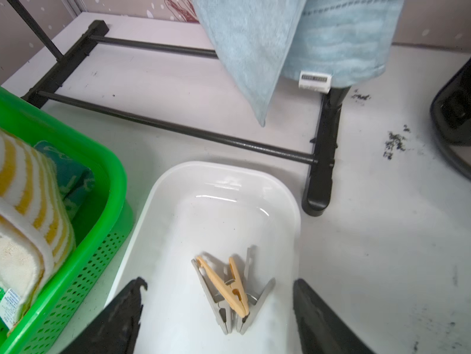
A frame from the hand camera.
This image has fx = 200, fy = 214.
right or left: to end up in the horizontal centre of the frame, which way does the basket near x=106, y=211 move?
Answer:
Right
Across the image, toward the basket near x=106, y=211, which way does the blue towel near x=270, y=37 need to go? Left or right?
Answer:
Left
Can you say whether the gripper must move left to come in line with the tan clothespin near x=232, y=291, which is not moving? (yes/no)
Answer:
No
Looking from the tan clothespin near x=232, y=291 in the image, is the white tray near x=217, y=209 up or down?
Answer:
Up
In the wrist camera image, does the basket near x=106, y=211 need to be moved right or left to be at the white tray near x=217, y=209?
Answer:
Right
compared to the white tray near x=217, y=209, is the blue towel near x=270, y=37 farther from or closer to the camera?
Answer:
Closer
